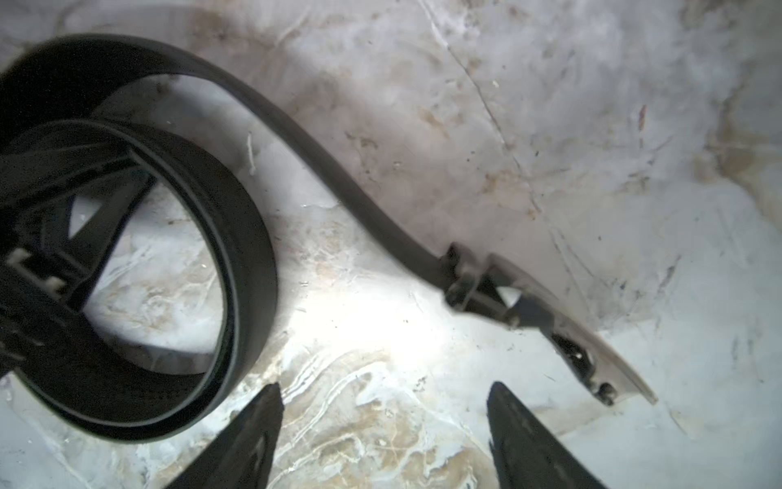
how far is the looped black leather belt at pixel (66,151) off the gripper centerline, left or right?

12.0 centimetres left.

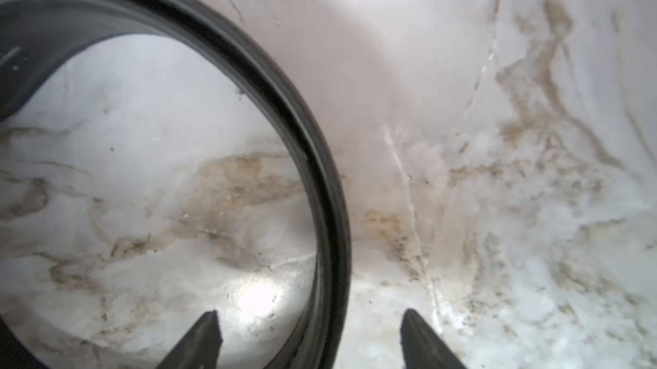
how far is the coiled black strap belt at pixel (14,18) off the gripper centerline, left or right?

9.3 centimetres left.

